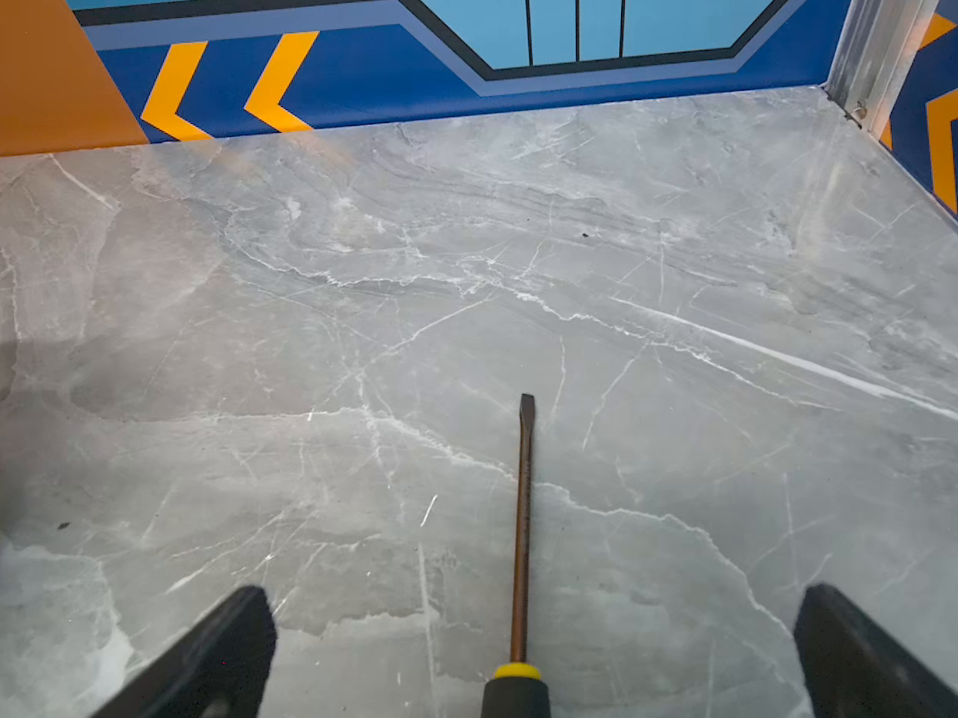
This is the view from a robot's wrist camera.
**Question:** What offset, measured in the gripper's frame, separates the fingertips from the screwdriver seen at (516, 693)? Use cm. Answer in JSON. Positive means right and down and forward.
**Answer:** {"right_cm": -0.7, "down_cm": 6.1, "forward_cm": 2.1}

